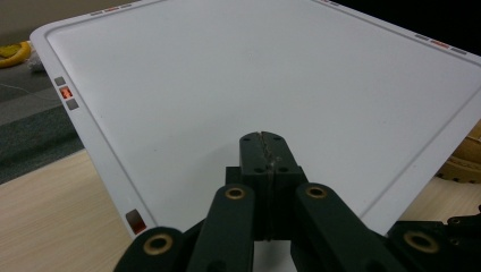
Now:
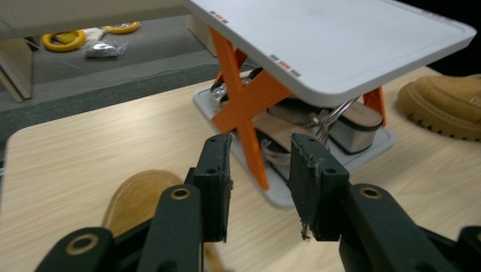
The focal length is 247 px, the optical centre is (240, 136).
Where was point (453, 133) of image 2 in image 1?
[460, 177]
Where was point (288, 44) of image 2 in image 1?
[183, 157]
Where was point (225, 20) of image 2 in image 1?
[72, 104]
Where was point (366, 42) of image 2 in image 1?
[338, 122]
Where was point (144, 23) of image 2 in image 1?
hidden
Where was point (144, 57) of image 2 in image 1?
hidden
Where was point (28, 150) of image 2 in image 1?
out of view
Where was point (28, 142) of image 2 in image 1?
out of view
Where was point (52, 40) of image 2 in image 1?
out of view
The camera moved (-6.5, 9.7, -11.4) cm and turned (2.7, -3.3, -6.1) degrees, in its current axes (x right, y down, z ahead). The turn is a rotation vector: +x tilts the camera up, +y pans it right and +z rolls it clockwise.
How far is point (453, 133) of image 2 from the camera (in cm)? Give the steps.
In image 1: (460, 177)
Lens distortion: small
Corrected for the turn = (460, 177) rotated by (-2.7, 3.3, 6.1) degrees = (483, 217)
Disparity in y = 217 - 133 = 84 px
Pixels from centre = 217 - 136 = 81 px
Depth = (focal length * move down - pixels from centre * move ahead) / disparity = (247 * 9.7 - 81 * (-11.4)) / 84 = (2395.9 - (-923.4)) / 84 = 3319.3 / 84 = 39.5 cm
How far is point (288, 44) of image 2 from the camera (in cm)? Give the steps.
In image 1: (183, 157)
Lens distortion: small
Corrected for the turn = (183, 157) rotated by (-2.7, 3.3, 6.1) degrees = (195, 163)
Disparity in y = 163 - 44 = 119 px
Pixels from centre = 163 - 136 = 27 px
Depth = (focal length * move down - pixels from centre * move ahead) / disparity = (247 * 9.7 - 27 * (-11.4)) / 119 = (2395.9 - (-307.8)) / 119 = 2703.7 / 119 = 22.7 cm
